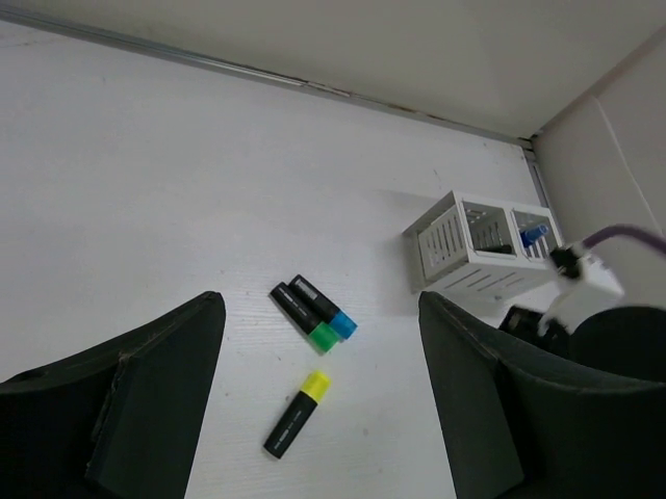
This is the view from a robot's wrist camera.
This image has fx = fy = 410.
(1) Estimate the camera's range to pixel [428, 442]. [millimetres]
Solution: 527 millimetres
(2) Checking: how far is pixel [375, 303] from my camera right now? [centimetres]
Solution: 58.0 centimetres
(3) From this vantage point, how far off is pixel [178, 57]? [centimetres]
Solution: 61.7 centimetres
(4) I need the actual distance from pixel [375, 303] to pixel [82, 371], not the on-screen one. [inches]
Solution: 20.4 inches
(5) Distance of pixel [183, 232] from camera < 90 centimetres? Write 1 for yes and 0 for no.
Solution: 1
